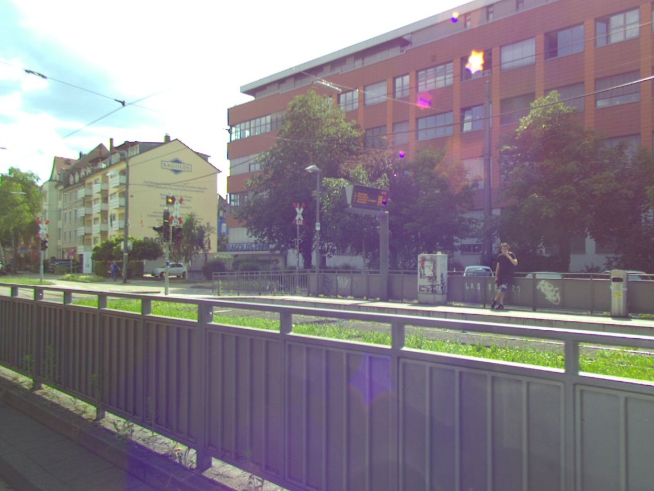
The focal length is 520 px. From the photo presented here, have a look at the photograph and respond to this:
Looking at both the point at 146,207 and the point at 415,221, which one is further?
the point at 146,207

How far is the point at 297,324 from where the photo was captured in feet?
42.1

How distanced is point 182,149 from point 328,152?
42422mm

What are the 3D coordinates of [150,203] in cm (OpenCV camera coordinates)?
(-2318, -534, 7043)

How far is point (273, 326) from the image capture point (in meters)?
12.0

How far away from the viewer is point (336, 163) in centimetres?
3541

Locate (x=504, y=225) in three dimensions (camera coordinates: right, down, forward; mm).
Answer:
(8543, -923, 24564)

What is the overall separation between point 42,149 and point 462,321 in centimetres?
3391

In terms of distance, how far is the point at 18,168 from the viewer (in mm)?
77404

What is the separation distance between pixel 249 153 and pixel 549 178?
4572 centimetres

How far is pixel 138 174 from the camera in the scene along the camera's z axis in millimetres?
69607

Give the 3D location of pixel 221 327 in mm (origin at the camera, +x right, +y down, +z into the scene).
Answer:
(-2408, 1849, 12190)

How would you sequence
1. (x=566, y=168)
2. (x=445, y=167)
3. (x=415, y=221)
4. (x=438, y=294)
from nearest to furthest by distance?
(x=438, y=294) → (x=566, y=168) → (x=445, y=167) → (x=415, y=221)

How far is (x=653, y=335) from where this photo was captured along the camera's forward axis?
360 inches

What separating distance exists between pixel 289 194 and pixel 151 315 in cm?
2114

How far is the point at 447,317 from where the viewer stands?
12.1m

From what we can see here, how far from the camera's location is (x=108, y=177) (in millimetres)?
69996

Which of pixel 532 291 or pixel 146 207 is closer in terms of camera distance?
pixel 532 291

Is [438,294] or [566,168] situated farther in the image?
[566,168]

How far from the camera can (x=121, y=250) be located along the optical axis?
51.8 m

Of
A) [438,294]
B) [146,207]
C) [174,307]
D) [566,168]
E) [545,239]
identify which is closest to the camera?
[438,294]

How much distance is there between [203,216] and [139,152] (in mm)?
11675

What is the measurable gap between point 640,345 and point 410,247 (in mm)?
21592
